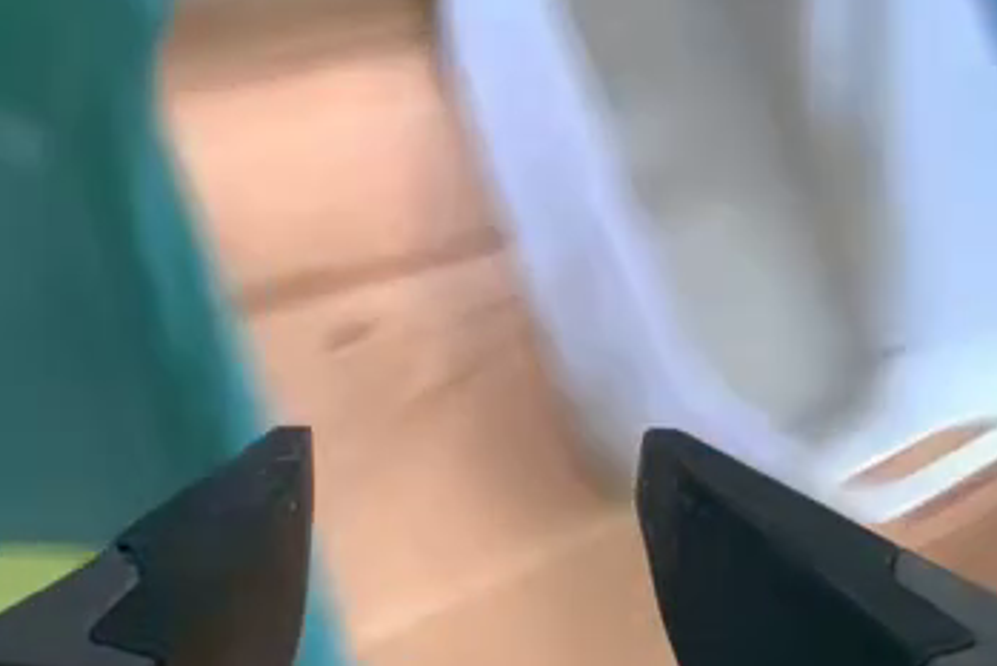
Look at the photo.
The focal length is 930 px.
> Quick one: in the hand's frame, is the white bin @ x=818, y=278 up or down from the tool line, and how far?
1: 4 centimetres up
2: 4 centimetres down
2: 4 centimetres down
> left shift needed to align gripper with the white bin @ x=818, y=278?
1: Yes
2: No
2: No
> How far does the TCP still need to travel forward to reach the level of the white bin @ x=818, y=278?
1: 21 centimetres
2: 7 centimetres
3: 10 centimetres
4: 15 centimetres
1: 21 centimetres
